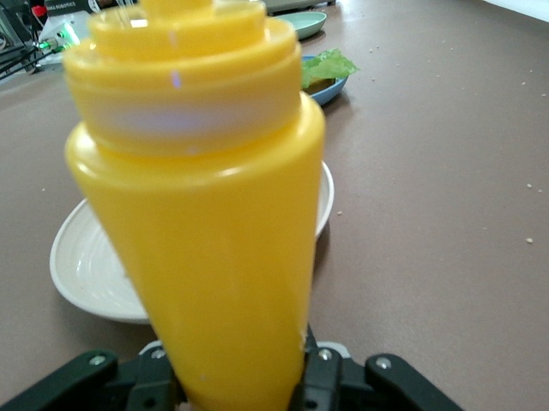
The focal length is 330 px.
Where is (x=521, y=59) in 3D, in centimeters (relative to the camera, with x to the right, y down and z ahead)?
(31.1, -18.8, 41.9)

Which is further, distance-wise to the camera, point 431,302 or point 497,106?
point 497,106

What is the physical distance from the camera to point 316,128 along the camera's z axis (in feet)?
0.229

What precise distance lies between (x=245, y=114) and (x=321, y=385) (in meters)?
0.079

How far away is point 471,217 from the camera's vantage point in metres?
0.216

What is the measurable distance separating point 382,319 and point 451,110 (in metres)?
0.263

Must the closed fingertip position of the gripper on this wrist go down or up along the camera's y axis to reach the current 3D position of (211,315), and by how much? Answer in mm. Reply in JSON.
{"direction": "up", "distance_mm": 36}

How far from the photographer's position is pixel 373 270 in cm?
19.6

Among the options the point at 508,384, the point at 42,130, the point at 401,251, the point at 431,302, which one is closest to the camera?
the point at 508,384

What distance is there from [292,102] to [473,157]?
0.259m

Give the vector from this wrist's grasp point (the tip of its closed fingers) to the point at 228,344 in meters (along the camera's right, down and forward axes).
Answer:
(-0.001, -0.027, -0.085)

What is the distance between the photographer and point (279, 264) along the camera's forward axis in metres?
0.070

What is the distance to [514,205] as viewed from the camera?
0.219m

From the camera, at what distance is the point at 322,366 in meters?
0.109

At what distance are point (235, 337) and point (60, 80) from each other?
0.892m

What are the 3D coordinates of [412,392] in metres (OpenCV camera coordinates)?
(0.039, 0.054, 0.095)

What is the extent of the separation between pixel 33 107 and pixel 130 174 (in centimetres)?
72.3

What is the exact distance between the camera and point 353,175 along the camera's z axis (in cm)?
27.5

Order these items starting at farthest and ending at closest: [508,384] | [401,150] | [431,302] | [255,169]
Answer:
1. [401,150]
2. [431,302]
3. [508,384]
4. [255,169]

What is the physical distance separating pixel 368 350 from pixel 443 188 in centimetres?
14.3

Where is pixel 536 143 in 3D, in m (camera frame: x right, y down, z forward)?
(0.213, -0.052, 0.270)

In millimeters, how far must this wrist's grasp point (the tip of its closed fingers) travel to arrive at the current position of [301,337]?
67

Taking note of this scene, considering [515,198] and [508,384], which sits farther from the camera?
[515,198]

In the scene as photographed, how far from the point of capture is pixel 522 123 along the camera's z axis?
297 mm

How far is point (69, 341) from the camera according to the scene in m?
0.190

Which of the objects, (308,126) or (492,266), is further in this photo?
(492,266)

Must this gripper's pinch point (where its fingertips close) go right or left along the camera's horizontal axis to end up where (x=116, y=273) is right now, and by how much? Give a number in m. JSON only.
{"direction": "left", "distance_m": 0.093}
